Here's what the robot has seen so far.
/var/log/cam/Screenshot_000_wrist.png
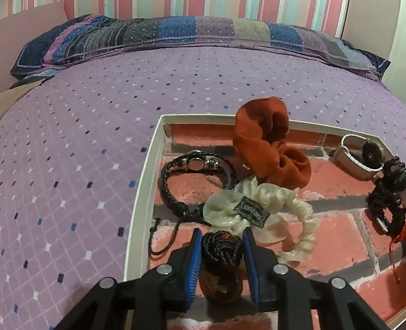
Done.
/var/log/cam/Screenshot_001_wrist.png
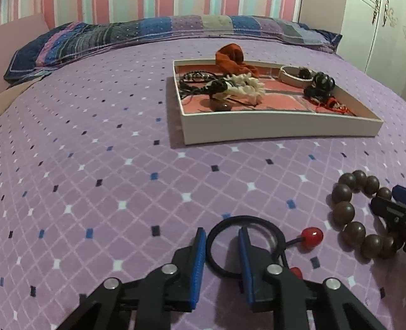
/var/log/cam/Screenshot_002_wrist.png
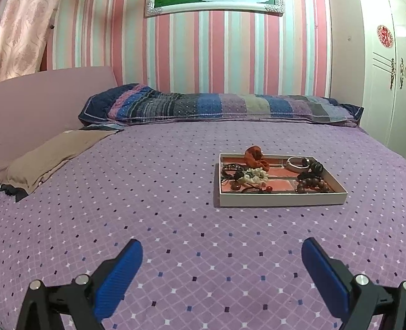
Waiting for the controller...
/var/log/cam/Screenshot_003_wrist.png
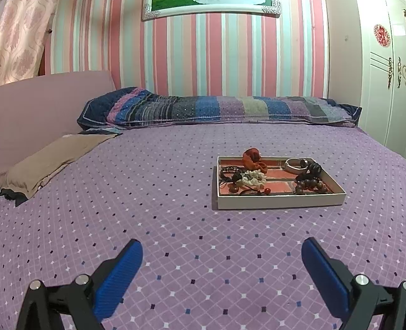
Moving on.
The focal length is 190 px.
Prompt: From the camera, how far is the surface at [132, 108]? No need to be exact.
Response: around 54 inches

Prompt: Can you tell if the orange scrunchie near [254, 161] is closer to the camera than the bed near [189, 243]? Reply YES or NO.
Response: NO

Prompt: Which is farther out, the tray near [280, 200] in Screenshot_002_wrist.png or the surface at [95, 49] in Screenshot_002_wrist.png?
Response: the surface at [95, 49] in Screenshot_002_wrist.png

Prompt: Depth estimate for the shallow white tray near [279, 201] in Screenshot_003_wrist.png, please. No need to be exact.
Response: around 16 inches

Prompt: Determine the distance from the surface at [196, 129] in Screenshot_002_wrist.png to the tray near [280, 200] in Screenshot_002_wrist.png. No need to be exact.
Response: around 30 inches

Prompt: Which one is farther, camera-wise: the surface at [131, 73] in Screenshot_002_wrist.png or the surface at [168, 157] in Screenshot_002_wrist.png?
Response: the surface at [131, 73] in Screenshot_002_wrist.png

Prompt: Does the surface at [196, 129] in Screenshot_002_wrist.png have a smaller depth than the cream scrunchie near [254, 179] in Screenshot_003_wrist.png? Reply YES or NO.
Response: NO

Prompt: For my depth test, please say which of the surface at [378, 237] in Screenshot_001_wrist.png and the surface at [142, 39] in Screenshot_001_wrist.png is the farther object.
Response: the surface at [142, 39] in Screenshot_001_wrist.png

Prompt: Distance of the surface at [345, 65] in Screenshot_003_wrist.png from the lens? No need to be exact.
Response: around 48 inches

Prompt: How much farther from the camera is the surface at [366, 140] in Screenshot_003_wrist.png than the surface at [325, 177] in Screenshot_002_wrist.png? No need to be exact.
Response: 16 inches

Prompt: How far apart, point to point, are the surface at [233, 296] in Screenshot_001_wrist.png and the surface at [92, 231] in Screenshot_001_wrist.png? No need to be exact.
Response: around 4 inches

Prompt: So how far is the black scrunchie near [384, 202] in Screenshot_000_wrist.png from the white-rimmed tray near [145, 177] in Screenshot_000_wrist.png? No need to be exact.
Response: around 10 inches

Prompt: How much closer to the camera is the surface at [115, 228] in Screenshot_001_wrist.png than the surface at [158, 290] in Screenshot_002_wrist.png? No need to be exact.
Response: 4 inches

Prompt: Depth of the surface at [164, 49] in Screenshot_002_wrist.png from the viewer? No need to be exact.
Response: around 65 inches

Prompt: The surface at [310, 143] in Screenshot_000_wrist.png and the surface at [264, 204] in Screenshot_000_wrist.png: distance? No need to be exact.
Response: around 6 inches

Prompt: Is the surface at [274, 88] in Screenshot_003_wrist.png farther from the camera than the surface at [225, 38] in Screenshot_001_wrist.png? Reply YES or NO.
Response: YES

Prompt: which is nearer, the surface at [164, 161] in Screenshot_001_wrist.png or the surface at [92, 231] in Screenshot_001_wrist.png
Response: the surface at [92, 231] in Screenshot_001_wrist.png

